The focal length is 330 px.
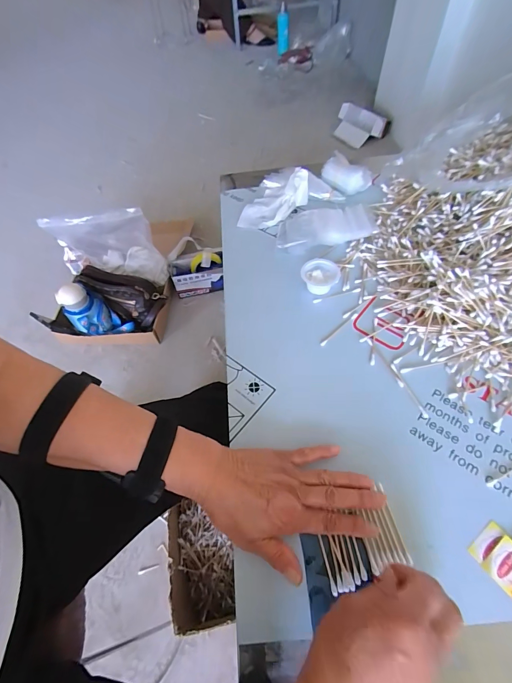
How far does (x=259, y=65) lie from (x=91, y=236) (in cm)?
182.4

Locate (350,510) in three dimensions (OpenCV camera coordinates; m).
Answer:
(0.089, 0.159, 0.307)

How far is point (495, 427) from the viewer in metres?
0.35

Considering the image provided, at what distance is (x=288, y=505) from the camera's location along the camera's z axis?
0.987ft

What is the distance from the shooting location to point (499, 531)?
304mm

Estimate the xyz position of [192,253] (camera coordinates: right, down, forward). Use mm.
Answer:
(-222, -305, 1137)

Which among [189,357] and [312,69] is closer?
[189,357]

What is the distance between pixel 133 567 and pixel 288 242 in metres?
0.73

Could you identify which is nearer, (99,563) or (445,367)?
(99,563)

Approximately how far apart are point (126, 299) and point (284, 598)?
33.58 inches

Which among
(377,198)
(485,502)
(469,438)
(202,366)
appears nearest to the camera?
(485,502)

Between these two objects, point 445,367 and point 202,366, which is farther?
point 202,366

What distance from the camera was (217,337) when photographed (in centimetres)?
100.7

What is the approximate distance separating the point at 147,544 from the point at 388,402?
625 mm

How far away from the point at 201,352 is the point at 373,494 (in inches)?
29.73

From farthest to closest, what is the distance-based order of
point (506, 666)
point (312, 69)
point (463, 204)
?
point (312, 69) → point (463, 204) → point (506, 666)

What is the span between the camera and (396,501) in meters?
0.33

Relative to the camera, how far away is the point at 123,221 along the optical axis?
862mm

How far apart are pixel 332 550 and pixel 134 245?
93.9cm

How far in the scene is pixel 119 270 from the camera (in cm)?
100.2

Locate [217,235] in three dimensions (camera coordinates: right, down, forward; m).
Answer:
(-0.150, -0.414, 1.276)

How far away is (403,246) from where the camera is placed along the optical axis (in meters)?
0.49

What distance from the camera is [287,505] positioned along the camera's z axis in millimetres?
301
